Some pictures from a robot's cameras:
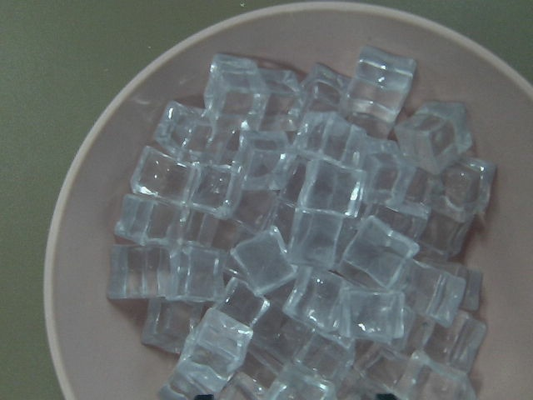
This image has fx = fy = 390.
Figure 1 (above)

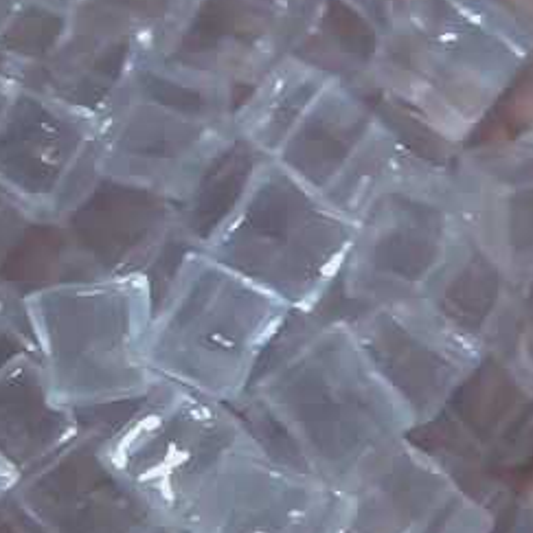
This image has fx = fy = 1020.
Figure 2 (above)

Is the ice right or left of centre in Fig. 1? right
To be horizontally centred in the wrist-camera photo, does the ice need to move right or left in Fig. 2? right
